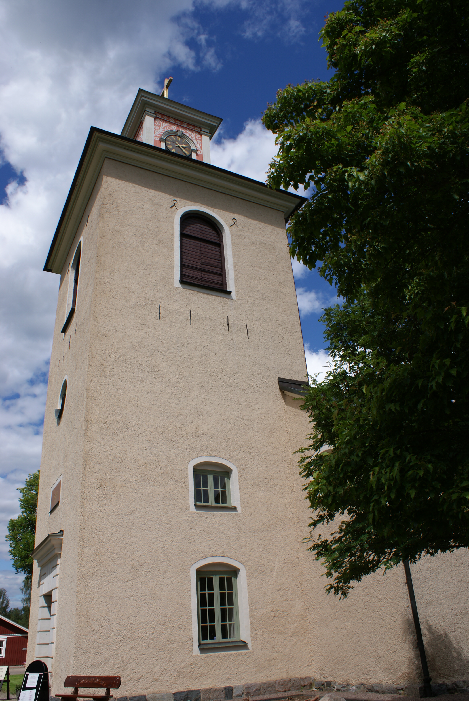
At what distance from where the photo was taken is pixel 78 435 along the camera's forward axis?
31.1 feet

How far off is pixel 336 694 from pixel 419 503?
16.6 feet

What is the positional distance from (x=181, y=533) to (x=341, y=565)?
3.71m

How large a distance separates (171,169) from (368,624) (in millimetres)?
11063

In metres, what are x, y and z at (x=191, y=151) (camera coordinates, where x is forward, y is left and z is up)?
(15.70, 1.35, 6.22)

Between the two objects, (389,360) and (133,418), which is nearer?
(389,360)

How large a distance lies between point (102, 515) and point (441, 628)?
18.7ft

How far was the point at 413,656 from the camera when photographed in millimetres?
7500

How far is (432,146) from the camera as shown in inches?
173

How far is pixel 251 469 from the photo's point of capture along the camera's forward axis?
405 inches

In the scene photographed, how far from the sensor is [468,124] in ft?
14.3

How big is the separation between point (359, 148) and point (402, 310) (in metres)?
2.04

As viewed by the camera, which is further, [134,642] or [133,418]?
[133,418]

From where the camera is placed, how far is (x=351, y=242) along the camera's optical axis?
5496 millimetres

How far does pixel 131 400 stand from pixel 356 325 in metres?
5.90

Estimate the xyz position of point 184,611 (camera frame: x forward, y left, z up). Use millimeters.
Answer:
(8430, 837, -4372)

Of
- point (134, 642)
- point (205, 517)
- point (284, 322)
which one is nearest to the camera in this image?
point (134, 642)

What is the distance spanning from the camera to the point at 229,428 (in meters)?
10.5

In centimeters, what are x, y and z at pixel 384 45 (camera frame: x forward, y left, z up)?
(538, -161, 326)

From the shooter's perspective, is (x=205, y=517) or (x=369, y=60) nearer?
(x=369, y=60)

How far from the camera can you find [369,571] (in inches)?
241

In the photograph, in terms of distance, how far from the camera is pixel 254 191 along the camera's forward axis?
1419 cm

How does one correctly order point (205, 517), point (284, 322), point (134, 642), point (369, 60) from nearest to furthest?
1. point (369, 60)
2. point (134, 642)
3. point (205, 517)
4. point (284, 322)
